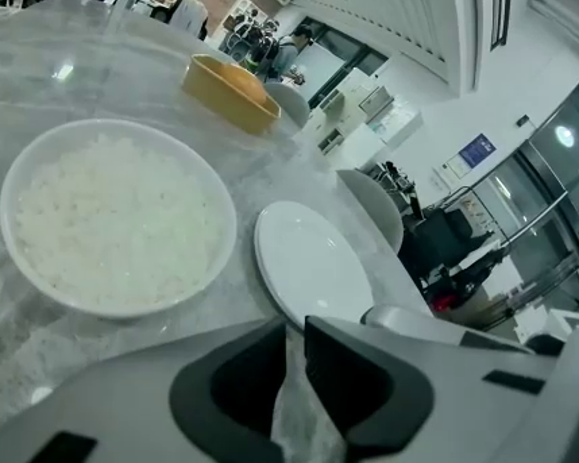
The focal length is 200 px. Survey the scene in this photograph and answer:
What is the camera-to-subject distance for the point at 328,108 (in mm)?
2780

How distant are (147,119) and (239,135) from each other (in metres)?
0.130

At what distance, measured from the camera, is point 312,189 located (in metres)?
0.326

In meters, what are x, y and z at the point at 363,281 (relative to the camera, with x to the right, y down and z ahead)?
(0.089, 0.061, 0.233)

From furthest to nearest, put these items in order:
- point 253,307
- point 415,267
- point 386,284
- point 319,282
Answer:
point 415,267 > point 386,284 > point 319,282 > point 253,307

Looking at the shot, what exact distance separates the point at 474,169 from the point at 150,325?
314.9 centimetres

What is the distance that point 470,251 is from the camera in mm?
1801

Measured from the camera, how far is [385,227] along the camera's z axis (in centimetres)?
50.8

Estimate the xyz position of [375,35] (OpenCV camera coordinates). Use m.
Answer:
(1.573, -3.514, 2.525)

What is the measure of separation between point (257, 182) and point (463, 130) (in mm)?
3180

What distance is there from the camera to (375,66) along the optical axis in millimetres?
2932

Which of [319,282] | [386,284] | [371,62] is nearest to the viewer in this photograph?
[319,282]

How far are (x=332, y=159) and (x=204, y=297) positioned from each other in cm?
290.6

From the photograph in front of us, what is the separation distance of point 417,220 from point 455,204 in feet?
1.781

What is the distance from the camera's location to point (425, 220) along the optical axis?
66.57 inches

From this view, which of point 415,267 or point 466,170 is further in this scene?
point 466,170

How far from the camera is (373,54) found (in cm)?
292.6

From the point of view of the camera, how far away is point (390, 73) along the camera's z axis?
8.185 feet

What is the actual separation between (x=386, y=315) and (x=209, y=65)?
1.344 ft

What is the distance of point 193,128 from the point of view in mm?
201

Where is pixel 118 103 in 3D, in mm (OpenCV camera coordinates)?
(-168, -121, 139)

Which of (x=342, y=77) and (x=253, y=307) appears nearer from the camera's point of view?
(x=253, y=307)

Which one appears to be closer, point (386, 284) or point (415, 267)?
point (386, 284)
